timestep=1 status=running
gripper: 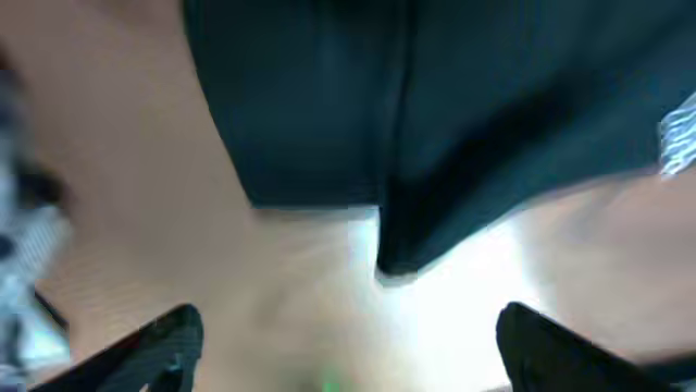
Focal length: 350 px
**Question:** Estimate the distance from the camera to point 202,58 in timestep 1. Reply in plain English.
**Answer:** Point 202,58 in timestep 1 is at a depth of 5.9 inches.

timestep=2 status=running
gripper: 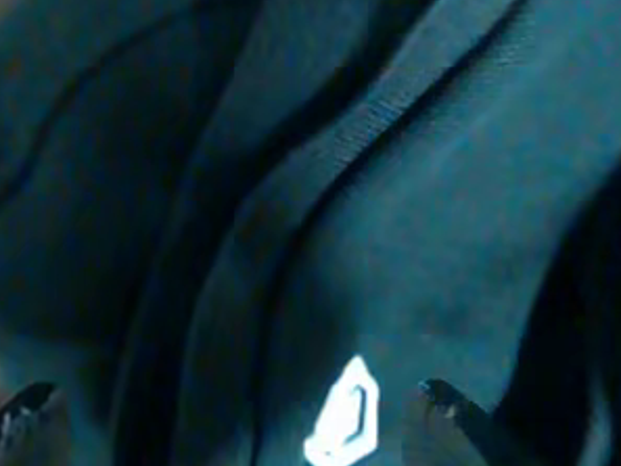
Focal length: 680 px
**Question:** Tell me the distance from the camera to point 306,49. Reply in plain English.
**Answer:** Point 306,49 lies at roughly 4.7 inches from the camera.

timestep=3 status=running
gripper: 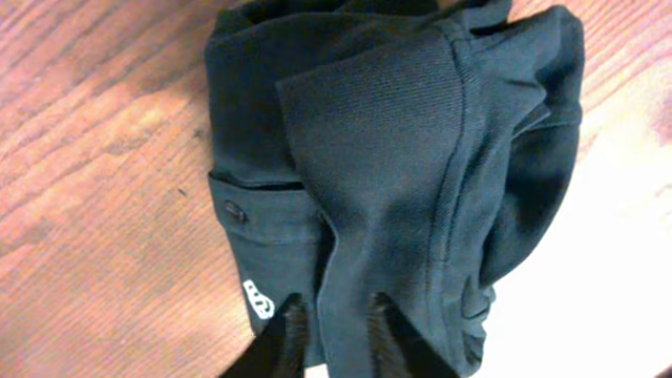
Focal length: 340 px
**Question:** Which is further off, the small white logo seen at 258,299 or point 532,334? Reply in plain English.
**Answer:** From the camera's viewpoint, the farther of the small white logo seen at 258,299 and point 532,334 is point 532,334.

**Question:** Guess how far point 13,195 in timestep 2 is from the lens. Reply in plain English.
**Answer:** From the lens, point 13,195 in timestep 2 is about 5.0 inches away.

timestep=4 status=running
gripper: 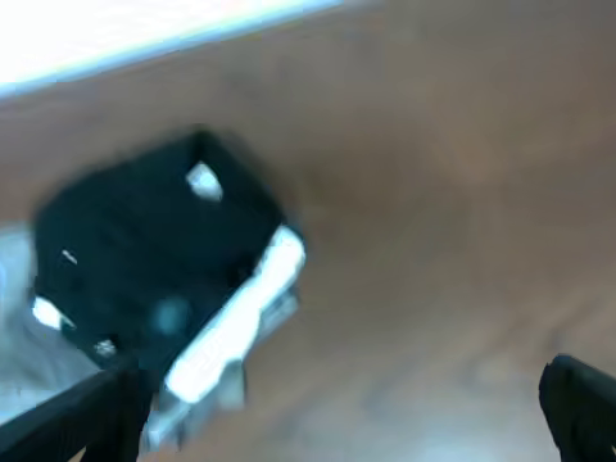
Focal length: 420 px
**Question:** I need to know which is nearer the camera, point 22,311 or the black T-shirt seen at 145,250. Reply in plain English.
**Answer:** Comparing how far point 22,311 and the black T-shirt seen at 145,250 are from the camera, the nearer is the black T-shirt seen at 145,250.

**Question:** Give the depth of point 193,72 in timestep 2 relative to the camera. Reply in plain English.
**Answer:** The camera's distance to point 193,72 in timestep 2 comes out to 4.9 inches.

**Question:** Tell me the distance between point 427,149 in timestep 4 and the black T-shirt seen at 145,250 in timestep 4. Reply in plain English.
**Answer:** The straight-line distance between point 427,149 in timestep 4 and the black T-shirt seen at 145,250 in timestep 4 is 14.1 inches.

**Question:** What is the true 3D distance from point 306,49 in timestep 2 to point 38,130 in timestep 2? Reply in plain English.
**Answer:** The vector from point 306,49 in timestep 2 to point 38,130 in timestep 2 has a length of 2.1 inches.

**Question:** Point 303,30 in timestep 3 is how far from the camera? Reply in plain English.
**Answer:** Seen from the camera, point 303,30 in timestep 3 lies at a depth of 5.5 inches.

